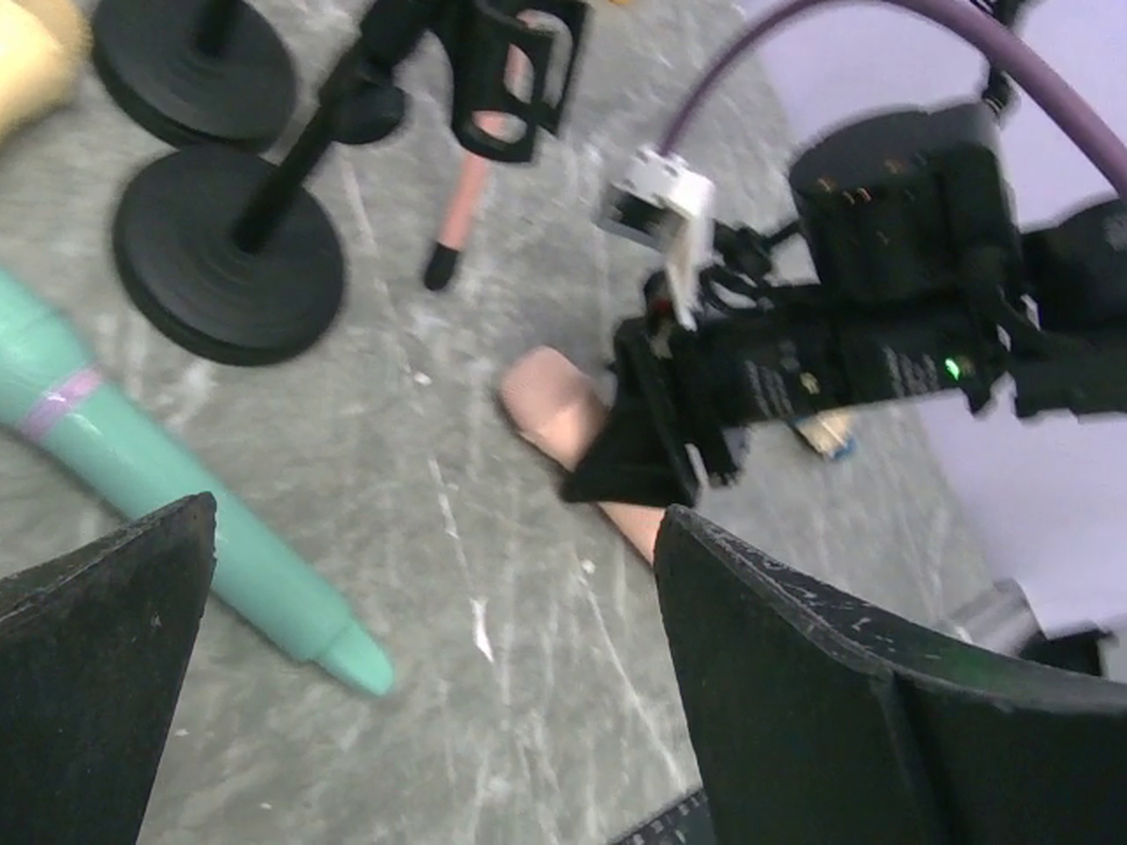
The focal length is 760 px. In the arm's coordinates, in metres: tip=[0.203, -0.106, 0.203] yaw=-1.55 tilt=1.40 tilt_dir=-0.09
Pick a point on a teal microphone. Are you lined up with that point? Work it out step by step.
Teal microphone: at (0, 344)
Going straight down, the gripper lands at: (165, 661)
Error right in the image: about -0.085 m
Error up in the image: about 0.091 m
Image right, in the arm's axes = (cos(yaw), sin(yaw)) = (cos(-1.55), sin(-1.55)) = (0.021, -1.000)
Image up, in the arm's axes = (-sin(yaw), cos(yaw)) = (1.000, 0.021)
Move = error right * image right + error up * image up = -0.085 * (0.021, -1.000) + 0.091 * (1.000, 0.021) = (0.089, 0.087) m
Goal = tip + move = (0.203, -0.106) + (0.089, 0.087) = (0.292, -0.019) m
Distance to move = sqrt(0.089^2 + 0.087^2) = 0.124 m
Lined up (within 0.02 m)? 0.124 >= 0.02, so no
